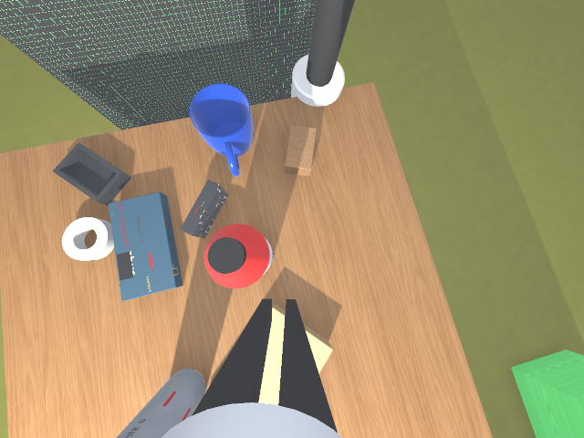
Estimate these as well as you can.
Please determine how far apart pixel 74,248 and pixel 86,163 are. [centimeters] 13.2
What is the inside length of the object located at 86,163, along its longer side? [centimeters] 7.1
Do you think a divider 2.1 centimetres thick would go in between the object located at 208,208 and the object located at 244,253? Yep
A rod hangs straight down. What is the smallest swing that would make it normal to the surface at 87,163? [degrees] 0
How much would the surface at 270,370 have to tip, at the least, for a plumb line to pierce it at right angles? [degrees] 0
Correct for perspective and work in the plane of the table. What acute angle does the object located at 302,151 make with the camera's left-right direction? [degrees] 83
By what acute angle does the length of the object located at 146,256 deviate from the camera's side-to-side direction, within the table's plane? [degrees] 76
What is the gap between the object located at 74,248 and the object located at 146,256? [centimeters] 0.9
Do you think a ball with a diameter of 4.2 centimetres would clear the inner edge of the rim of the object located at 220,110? Yep
